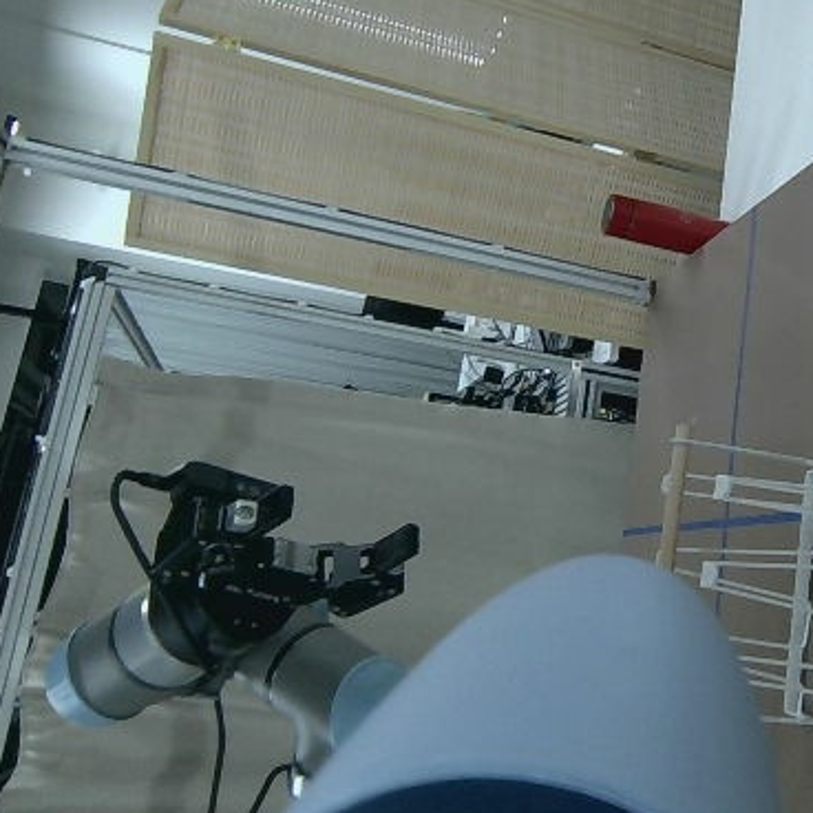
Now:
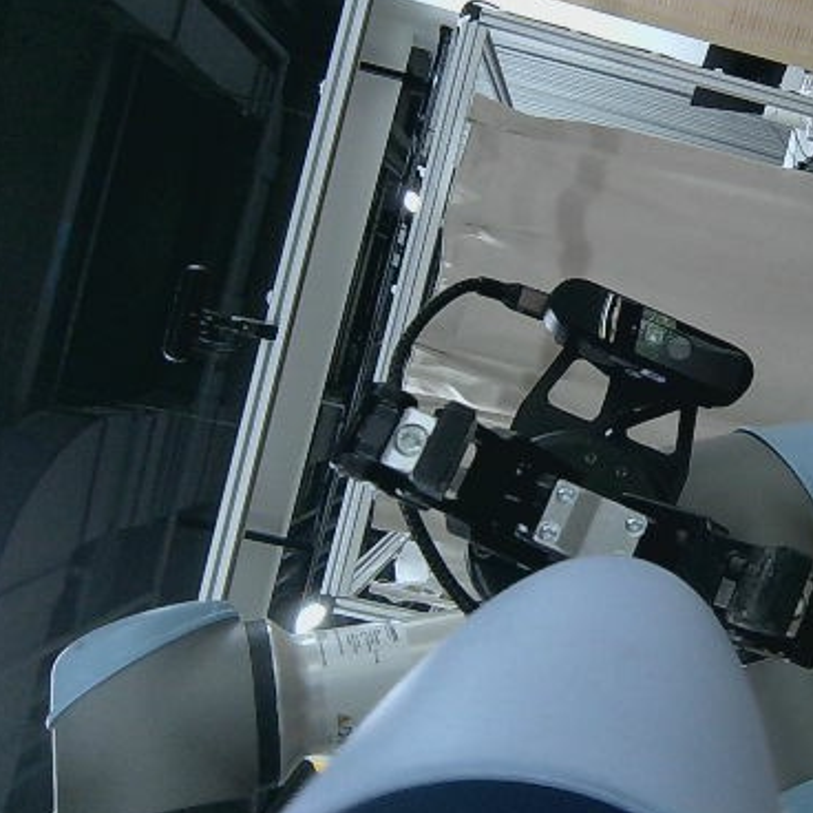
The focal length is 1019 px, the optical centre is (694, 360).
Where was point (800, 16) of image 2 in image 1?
[445, 266]
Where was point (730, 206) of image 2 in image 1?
[389, 447]
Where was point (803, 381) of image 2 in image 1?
hidden
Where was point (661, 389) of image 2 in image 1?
moved
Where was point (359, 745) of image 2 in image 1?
on the gripper
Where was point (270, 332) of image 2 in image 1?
out of view
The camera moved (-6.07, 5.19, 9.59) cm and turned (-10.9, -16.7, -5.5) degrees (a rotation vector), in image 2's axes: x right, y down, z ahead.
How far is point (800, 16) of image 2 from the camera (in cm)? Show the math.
In image 1: (445, 266)
Lens distortion: small
Without the rotation = (445, 266) rotated by (10.9, 16.7, 5.5) degrees = (763, 59)
Parallax in y = 59 - 16 = 43 px
Pixels from centre = 59 - 360 = -301 px
Depth = (focal length * move down - pixels from centre * move ahead) / parallax = (1019 * 5.19 - (-301) * 9.59) / 43 = (5288.61 - (-2886.59)) / 43 = 8175.2 / 43 = 190.1 cm
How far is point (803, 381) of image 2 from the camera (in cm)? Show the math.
In image 1: hidden, so can't triangulate
Estimated depth: about 199.9 cm
